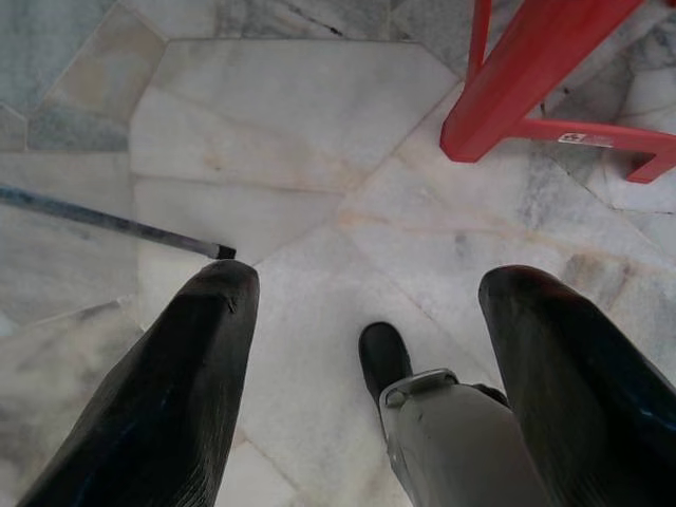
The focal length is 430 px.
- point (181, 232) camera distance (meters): 0.67
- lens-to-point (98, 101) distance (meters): 0.70
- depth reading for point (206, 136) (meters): 0.69
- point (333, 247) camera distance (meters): 0.66
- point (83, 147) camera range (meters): 0.69
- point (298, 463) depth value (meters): 0.64
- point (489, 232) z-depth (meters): 0.66
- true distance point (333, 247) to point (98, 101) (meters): 0.46
